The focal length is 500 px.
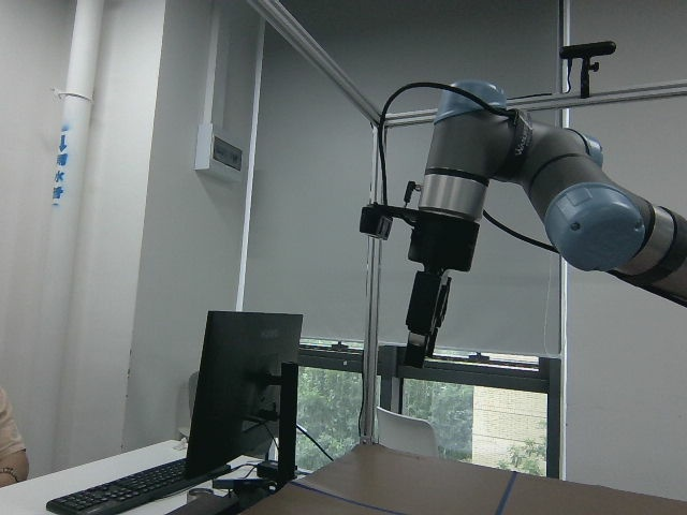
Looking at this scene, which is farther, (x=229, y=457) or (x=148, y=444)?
(x=148, y=444)

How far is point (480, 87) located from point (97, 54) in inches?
97.22

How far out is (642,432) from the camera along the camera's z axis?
2.011m

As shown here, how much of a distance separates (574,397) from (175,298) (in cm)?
186.9

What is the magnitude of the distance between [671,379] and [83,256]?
2.637m

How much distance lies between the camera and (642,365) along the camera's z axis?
6.696 ft

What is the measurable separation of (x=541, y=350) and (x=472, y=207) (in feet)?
6.690

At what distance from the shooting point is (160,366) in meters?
2.316

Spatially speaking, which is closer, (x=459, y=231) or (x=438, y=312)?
(x=459, y=231)

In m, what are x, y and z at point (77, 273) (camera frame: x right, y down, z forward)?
(-1.272, 0.064, 2.384)

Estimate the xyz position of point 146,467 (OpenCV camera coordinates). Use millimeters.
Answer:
(-549, 579, 1386)

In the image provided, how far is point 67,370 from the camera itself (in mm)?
2332

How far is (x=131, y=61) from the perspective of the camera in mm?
2394

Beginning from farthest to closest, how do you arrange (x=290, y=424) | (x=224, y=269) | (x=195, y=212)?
(x=224, y=269), (x=195, y=212), (x=290, y=424)

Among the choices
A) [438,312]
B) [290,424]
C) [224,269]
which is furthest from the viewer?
[224,269]

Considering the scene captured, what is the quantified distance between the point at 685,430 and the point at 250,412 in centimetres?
181.3

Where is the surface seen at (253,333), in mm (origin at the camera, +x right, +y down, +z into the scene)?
(-195, 160, 1085)

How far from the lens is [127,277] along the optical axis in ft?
7.395

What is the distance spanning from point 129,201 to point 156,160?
0.226 m

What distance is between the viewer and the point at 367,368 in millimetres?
1403

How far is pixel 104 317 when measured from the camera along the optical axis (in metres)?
2.284

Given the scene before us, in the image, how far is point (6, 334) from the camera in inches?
88.49

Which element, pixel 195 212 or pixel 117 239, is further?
pixel 195 212
